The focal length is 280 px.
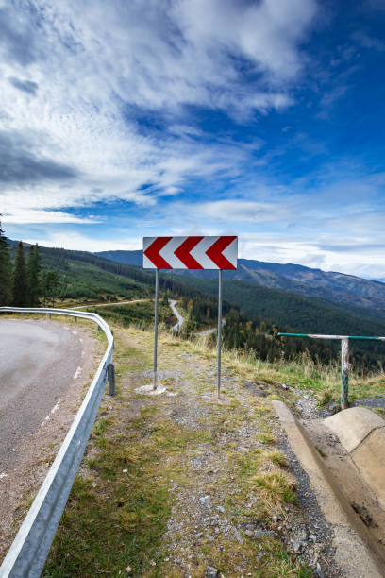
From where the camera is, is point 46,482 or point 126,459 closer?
point 46,482

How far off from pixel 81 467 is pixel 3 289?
3739 centimetres

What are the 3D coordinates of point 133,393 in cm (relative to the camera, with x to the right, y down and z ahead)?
(-119, 211, 568)

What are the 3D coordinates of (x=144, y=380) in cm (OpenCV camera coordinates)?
(-111, 212, 652)

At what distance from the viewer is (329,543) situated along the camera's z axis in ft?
7.79

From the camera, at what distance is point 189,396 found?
18.4ft

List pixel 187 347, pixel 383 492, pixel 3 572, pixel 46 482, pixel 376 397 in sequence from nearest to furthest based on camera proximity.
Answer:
pixel 3 572
pixel 46 482
pixel 383 492
pixel 376 397
pixel 187 347

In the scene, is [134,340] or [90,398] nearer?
[90,398]

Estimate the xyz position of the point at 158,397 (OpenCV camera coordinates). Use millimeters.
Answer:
(-677, 2124, 5520)

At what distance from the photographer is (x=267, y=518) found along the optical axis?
2.63m

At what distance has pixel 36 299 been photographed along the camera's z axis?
150ft

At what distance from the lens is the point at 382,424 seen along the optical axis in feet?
14.0

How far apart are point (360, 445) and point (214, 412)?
7.33 feet

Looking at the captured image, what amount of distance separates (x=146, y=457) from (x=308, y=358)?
770 cm

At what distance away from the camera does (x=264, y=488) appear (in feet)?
9.71

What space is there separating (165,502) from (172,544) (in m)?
0.48

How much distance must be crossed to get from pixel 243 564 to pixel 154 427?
2336 mm

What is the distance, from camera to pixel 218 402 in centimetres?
534

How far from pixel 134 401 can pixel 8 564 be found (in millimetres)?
3882

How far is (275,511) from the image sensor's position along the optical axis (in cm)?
271

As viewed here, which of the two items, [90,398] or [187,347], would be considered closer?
[90,398]

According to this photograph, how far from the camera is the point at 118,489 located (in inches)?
118

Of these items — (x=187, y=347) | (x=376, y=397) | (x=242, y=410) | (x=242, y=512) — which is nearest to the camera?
(x=242, y=512)
